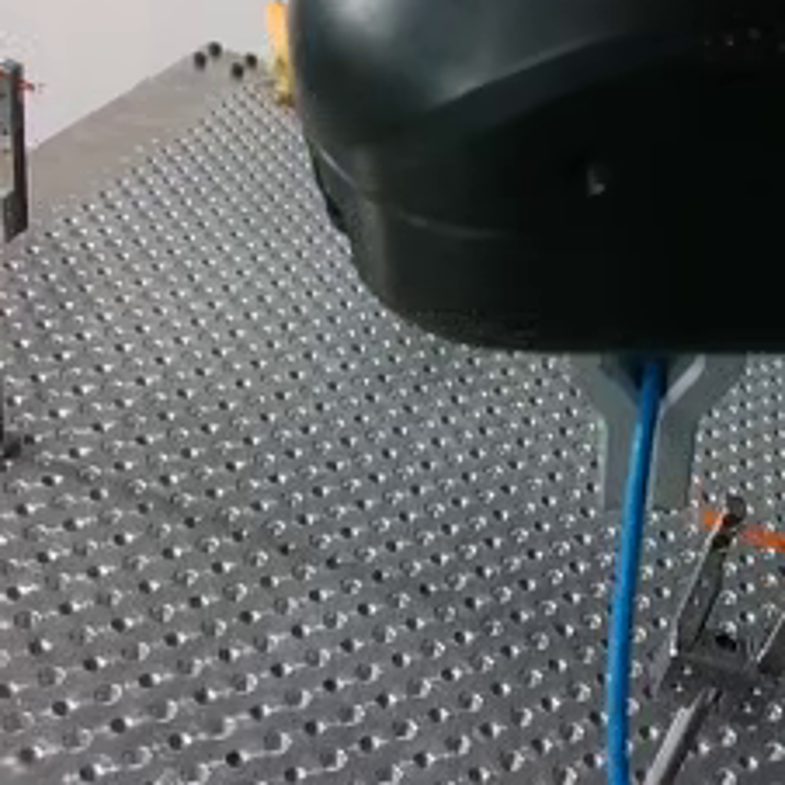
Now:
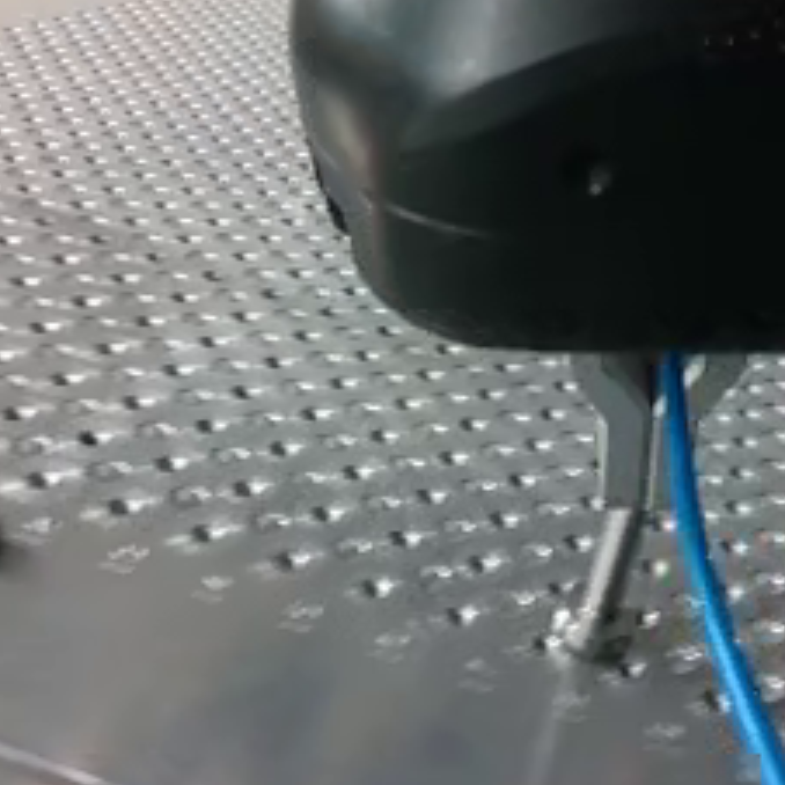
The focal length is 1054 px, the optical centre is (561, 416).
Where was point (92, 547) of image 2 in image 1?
out of view
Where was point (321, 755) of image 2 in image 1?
out of view
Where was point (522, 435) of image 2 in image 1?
[541, 695]
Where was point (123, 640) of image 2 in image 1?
out of view
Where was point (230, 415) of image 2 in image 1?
[330, 713]
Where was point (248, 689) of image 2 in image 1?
out of view
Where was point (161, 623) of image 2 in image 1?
out of view
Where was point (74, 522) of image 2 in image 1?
out of view
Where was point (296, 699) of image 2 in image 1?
out of view
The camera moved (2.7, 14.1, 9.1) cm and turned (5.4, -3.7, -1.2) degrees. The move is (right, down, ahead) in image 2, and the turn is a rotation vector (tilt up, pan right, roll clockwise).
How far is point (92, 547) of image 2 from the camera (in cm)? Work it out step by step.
Same point in image 1: out of view, so can't triangulate
Depth ≈ 22.7 cm
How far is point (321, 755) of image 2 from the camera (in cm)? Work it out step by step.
Same point in image 1: out of view, so can't triangulate
Depth ≈ 19.4 cm
